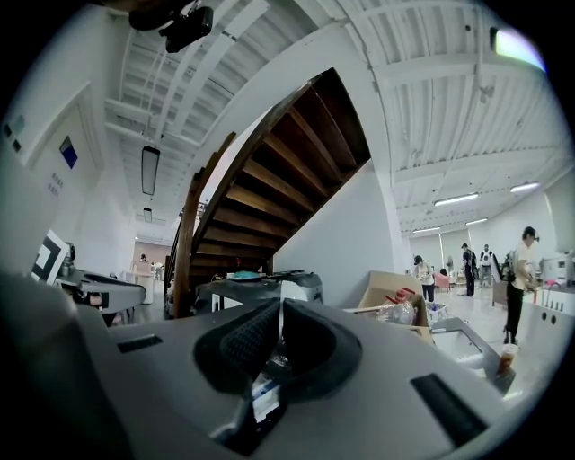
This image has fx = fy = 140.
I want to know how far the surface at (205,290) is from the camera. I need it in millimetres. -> Approx. 789 millimetres
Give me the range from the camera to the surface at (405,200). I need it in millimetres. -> Approx. 2646 millimetres
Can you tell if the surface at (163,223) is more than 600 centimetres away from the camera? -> No
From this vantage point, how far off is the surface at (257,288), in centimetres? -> Approx. 74.2 centimetres
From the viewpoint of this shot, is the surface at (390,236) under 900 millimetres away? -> No
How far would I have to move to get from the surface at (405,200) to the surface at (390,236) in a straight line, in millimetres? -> Approx. 2384 millimetres
